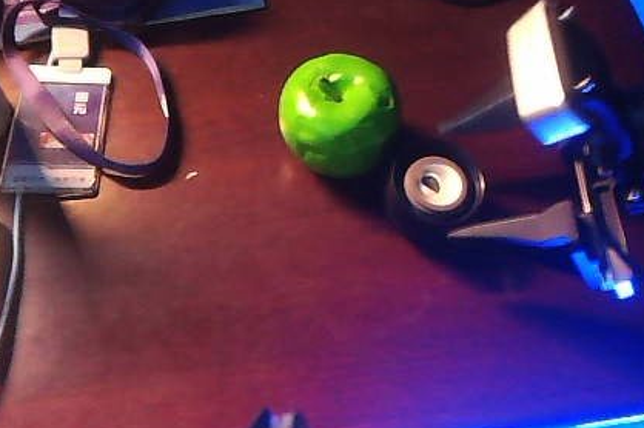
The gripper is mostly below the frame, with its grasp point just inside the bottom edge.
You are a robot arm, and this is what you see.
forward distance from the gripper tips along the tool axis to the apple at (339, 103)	33 cm
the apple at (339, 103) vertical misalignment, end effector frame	down: 11 cm
